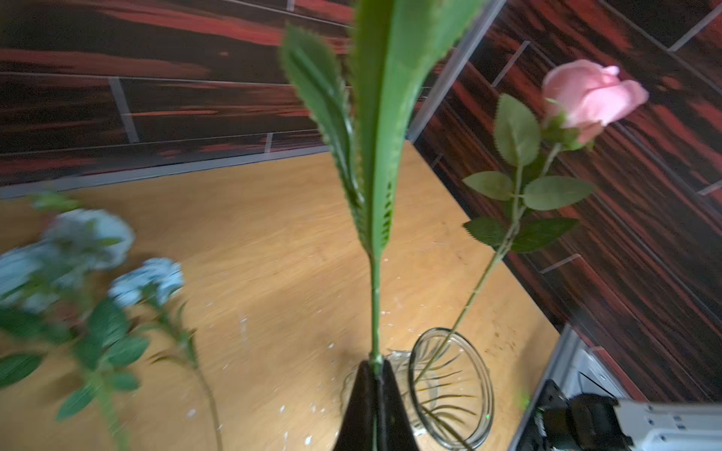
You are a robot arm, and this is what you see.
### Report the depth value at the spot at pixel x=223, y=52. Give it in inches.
around 14.5 in

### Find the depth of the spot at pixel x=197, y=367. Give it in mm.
around 333 mm

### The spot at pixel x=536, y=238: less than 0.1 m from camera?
no

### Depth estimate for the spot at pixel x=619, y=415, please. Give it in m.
around 0.385 m

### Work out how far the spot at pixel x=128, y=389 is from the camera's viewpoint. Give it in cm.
around 28.8 cm

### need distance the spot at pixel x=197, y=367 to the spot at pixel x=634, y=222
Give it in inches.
around 33.6 in

